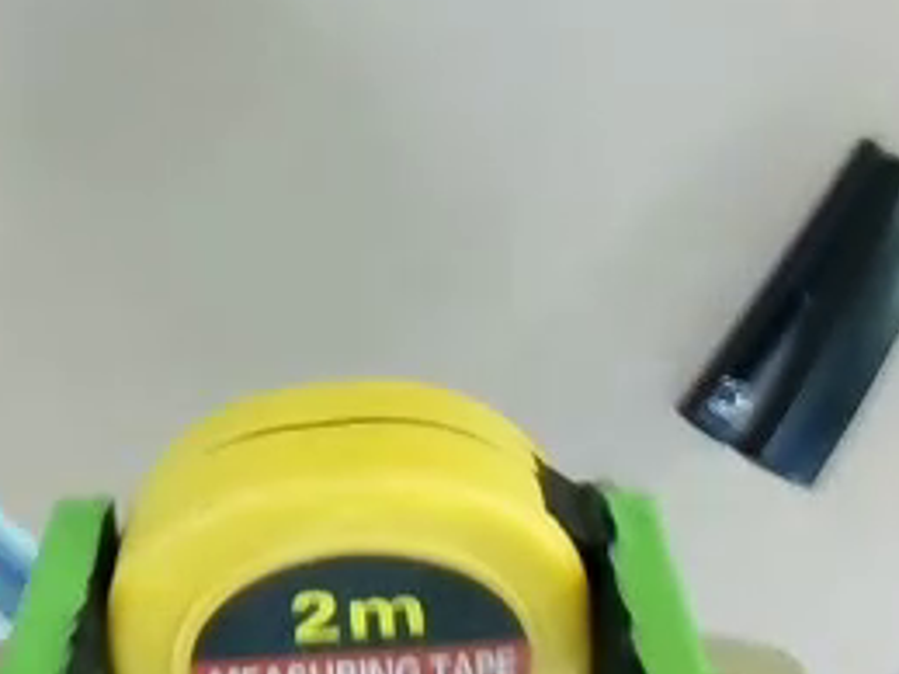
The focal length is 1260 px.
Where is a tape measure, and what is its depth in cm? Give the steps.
Location: (348, 623)
Opposite edges: (107, 621), (584, 577)
Apparent size = sqrt((584 - 107)^2 + (621 - 577)^2) = 479 px
True size: about 5.0 cm
Depth = focal length * true size / apparent size = 1260 * 5.0 / 479 = 13.2 cm
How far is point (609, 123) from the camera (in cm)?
40.8
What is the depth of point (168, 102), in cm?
38.6
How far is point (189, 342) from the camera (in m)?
0.41
